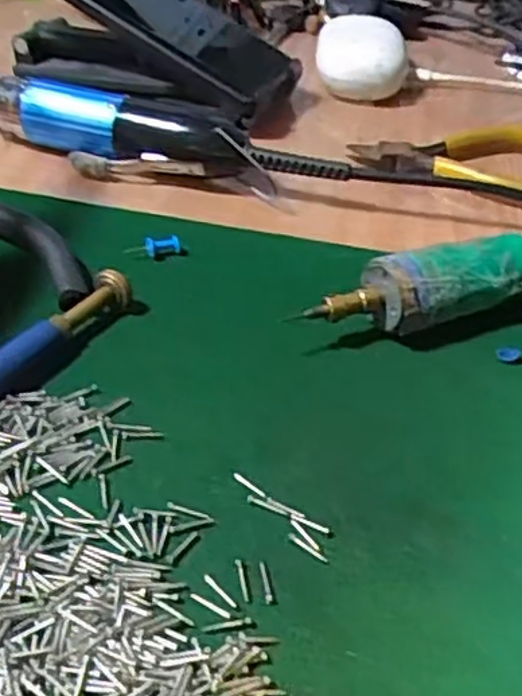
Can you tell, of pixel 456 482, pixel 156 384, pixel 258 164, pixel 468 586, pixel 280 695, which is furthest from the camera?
pixel 258 164

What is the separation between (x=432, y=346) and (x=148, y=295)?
0.107 meters

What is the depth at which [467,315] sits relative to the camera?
0.970ft

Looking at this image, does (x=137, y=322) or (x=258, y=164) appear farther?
(x=258, y=164)

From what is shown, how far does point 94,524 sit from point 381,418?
0.099 m

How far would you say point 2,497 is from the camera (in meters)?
0.225

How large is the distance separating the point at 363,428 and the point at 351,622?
72mm

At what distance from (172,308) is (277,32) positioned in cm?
35.3

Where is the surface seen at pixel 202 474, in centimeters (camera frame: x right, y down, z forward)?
(-1.7, 3.7, 23.7)

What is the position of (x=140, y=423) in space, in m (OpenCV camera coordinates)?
(-0.037, 0.023, 0.251)

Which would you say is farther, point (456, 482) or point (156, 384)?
point (156, 384)

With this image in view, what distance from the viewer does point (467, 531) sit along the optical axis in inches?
9.02

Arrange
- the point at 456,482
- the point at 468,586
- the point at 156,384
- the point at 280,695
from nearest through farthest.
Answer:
the point at 280,695 < the point at 468,586 < the point at 456,482 < the point at 156,384

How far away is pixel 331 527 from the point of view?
22.5 cm

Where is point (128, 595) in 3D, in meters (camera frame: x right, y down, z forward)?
(-0.033, 0.061, 0.203)

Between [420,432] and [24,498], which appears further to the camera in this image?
[420,432]

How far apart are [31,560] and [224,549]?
1.94 inches

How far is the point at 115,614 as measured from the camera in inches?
7.73

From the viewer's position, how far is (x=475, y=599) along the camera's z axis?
21.1 centimetres

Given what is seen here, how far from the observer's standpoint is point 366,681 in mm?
191

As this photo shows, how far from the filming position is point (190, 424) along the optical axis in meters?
0.255

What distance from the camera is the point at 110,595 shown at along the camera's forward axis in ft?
0.660

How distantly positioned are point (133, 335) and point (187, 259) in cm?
5.4
